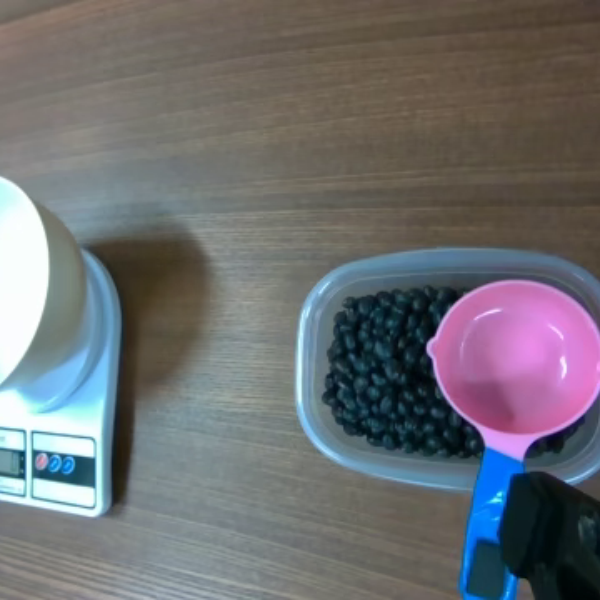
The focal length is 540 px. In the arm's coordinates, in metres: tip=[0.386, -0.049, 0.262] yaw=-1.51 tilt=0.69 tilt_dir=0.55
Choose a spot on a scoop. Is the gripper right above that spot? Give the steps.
Scoop: pixel (517, 352)
Going straight down, the gripper lands at: (403, 427)
Gap right in the picture ≈ 0.059 m
Gap up in the picture ≈ 0.040 m
Picture right, in the arm's axes = (cos(yaw), sin(yaw)) = (cos(-1.51), sin(-1.51)) = (0.061, -0.998)
Picture up, in the arm's axes = (-sin(yaw), cos(yaw)) = (0.998, 0.061)
Move = gap right × picture right + gap up × picture up = 0.059 × (0.061, -0.998) + 0.040 × (0.998, 0.061) = (0.044, -0.056) m
New position = tip + move = (0.386, -0.049) + (0.044, -0.056) = (0.430, -0.105) m
Length of the move = √(0.044² + (-0.056)²) = 0.071 m
Lined up (within 0.02 m)? 0.071 ≥ 0.02, so no
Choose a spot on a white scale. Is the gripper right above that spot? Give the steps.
White scale: pixel (39, 425)
Going straight down, the gripper lands at: (403, 427)
Gap right in the picture ≈ -0.293 m
Gap up in the picture ≈ -0.010 m
Picture right, in the arm's axes = (cos(yaw), sin(yaw)) = (cos(-1.51), sin(-1.51)) = (0.061, -0.998)
Picture up, in the arm's axes = (-sin(yaw), cos(yaw)) = (0.998, 0.061)
Move = gap right × picture right + gap up × picture up = -0.293 × (0.061, -0.998) + (-0.010) × (0.998, 0.061) = (-0.028, 0.292) m
New position = tip + move = (0.386, -0.049) + (-0.028, 0.292) = (0.358, 0.243) m
Length of the move = √((-0.028)² + 0.292²) = 0.293 m
Lined up (within 0.02 m)? 0.293 ≥ 0.02, so no
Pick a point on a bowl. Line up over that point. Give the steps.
Bowl: pixel (457, 267)
Going straight down, the gripper lands at: (403, 427)
Gap right in the picture ≈ 0.032 m
Gap up in the picture ≈ 0.084 m
Picture right, in the arm's axes = (cos(yaw), sin(yaw)) = (cos(-1.51), sin(-1.51)) = (0.061, -0.998)
Picture up, in the arm's axes = (-sin(yaw), cos(yaw)) = (0.998, 0.061)
Move = gap right × picture right + gap up × picture up = 0.032 × (0.061, -0.998) + 0.084 × (0.998, 0.061) = (0.086, -0.027) m
New position = tip + move = (0.386, -0.049) + (0.086, -0.027) = (0.472, -0.076) m
Length of the move = √(0.086² + (-0.027)²) = 0.090 m
Lined up to begin with (within 0.02 m)? 0.090 ≥ 0.02, so no
